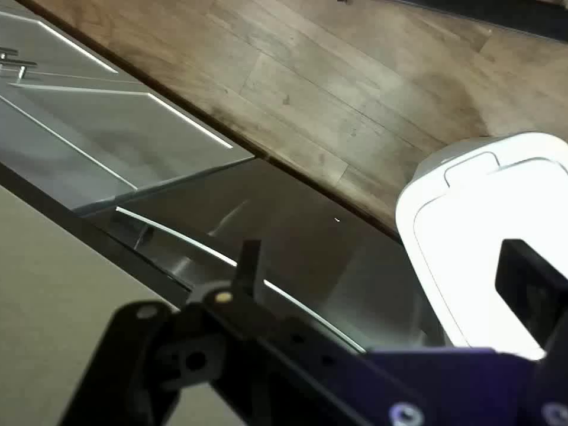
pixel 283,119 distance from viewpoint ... 1380 millimeters
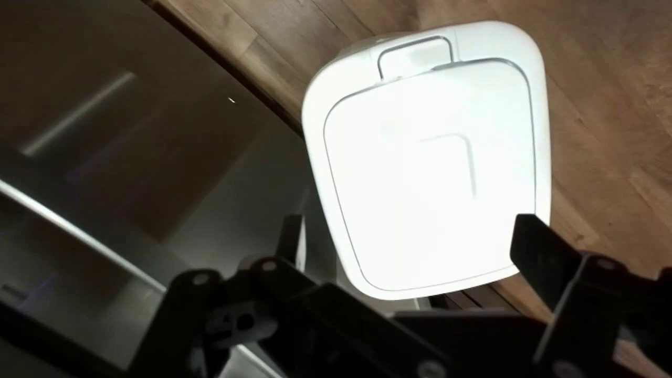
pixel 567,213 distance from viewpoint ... 1198 millimeters
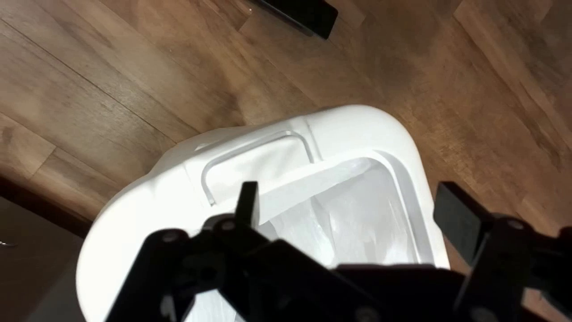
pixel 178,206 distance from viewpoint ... 235 millimeters
